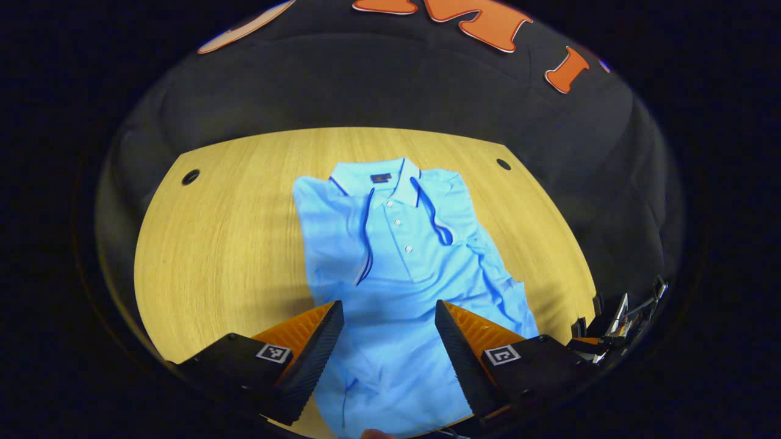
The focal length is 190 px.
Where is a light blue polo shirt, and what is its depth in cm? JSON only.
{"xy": [403, 252], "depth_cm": 27.7}
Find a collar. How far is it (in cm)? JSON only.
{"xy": [351, 175], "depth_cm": 34.2}
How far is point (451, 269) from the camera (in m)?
0.273
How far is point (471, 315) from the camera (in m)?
0.115
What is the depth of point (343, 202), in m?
0.301
